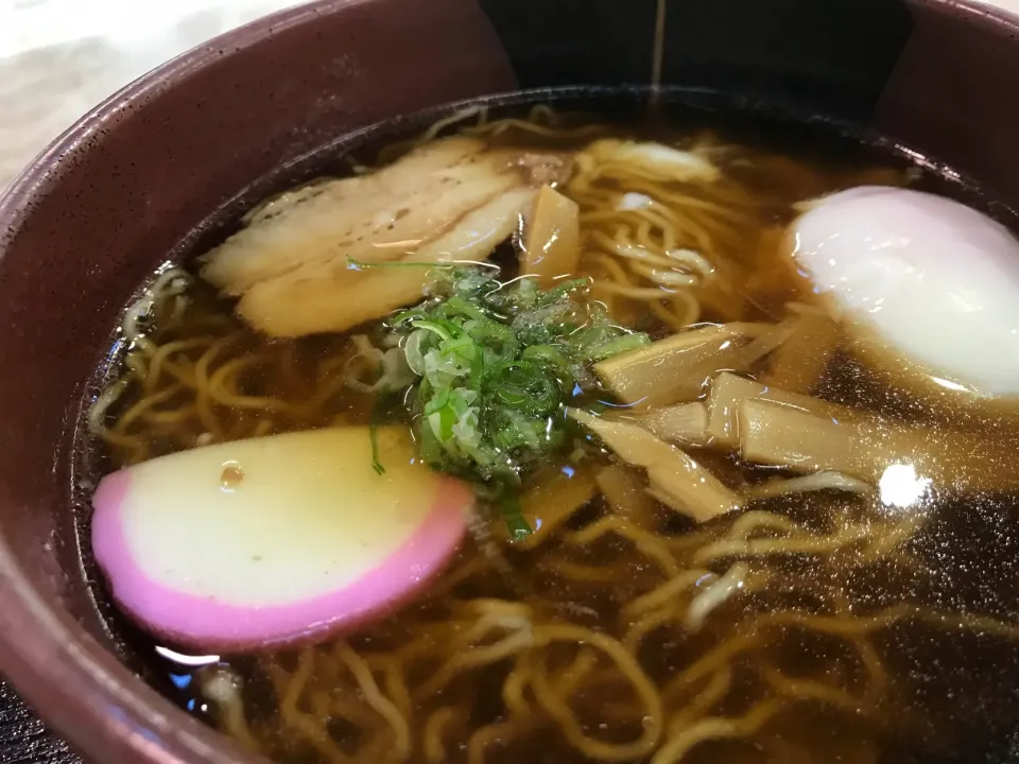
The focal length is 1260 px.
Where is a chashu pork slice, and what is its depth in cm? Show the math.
Location: (367, 229)
Endpoints: (224, 293), (527, 172)
Span in pixels = √((527 − 224)² + (293 − 172)²) = 326 px
Real span ≈ 5.8 cm
Distance from the camera = focal length × real span / span in pixels = 1260 × 5.8 / 326 = 22.4 cm
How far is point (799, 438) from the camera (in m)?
0.188
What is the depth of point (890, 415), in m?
0.195
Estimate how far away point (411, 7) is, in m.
0.233
